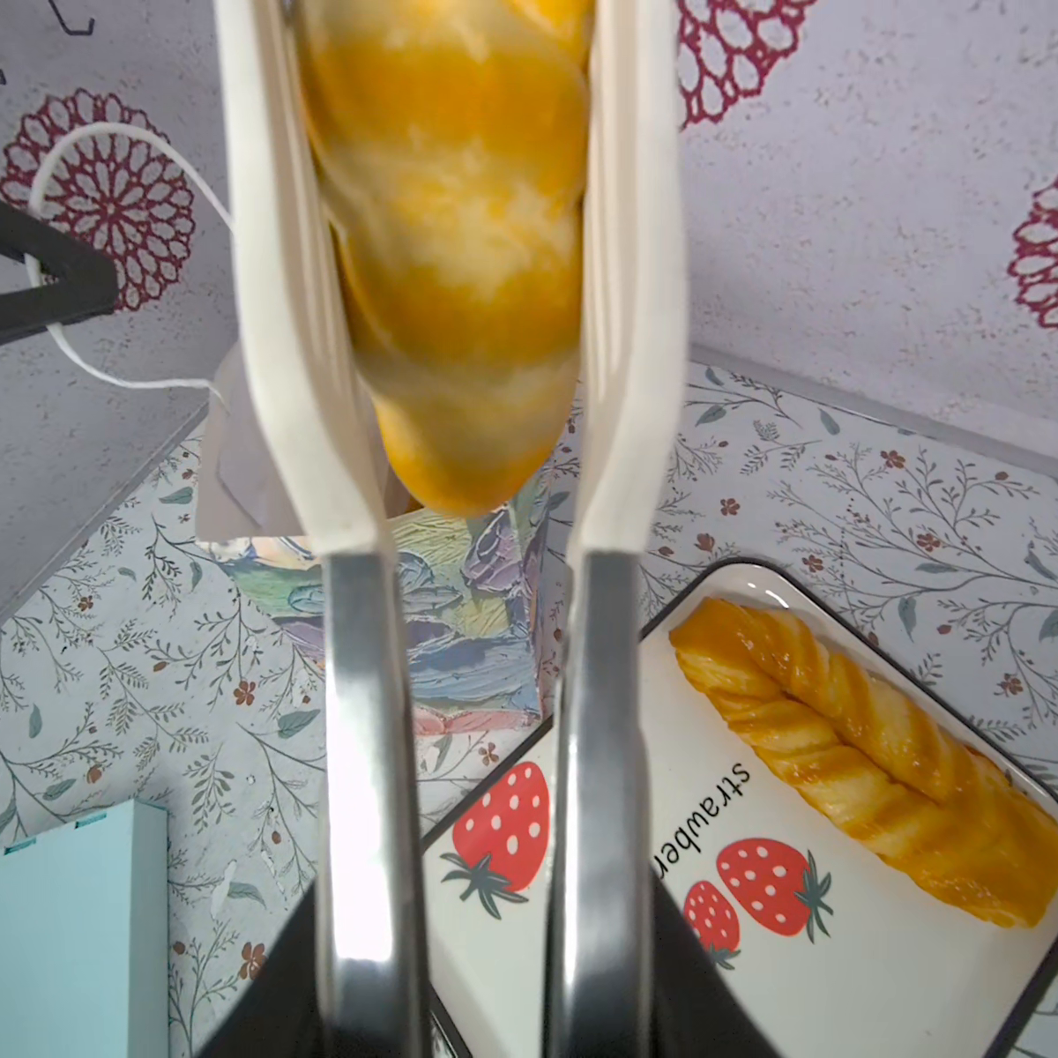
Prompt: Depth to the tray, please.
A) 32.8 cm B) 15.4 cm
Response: A)

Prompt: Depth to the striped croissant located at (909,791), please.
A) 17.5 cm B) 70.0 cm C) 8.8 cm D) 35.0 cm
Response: D)

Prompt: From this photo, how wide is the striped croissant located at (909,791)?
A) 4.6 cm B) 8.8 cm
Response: B)

